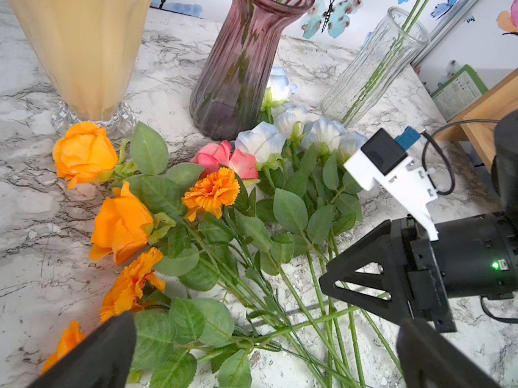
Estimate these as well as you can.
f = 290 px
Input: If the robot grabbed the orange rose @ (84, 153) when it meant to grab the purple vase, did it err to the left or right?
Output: left
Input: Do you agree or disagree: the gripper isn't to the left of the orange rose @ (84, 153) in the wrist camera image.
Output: agree
